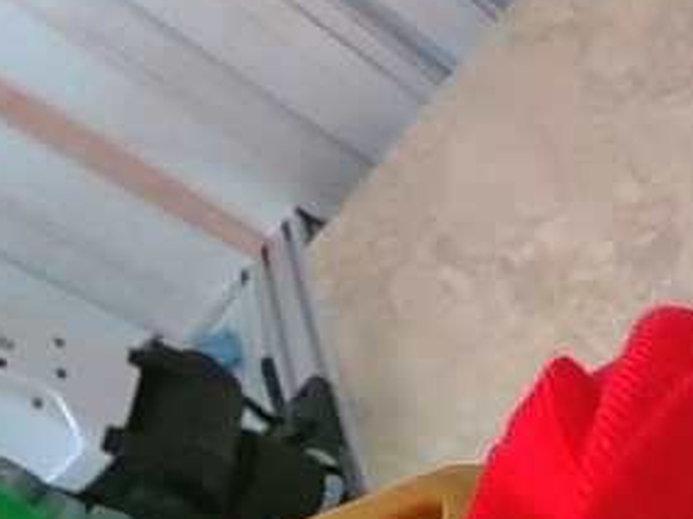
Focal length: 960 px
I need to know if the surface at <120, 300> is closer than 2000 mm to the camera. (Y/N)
Y
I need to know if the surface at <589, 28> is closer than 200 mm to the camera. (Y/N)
N
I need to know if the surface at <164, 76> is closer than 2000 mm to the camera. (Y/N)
Y
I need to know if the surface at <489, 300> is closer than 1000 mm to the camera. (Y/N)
Y
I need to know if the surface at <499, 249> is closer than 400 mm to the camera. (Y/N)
N
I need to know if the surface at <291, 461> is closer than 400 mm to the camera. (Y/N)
N
